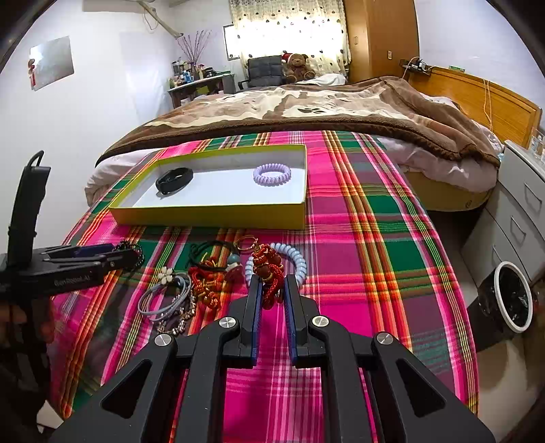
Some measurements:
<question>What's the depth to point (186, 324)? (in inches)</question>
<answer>~5.9 in.</answer>
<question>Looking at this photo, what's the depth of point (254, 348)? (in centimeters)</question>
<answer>~6.5 cm.</answer>
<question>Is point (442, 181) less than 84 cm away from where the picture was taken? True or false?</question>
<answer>True.</answer>
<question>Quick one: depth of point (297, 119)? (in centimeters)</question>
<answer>~54.0 cm.</answer>
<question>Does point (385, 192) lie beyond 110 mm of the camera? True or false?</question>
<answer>True.</answer>
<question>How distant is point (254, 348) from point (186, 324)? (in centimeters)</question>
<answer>~11.2 cm.</answer>
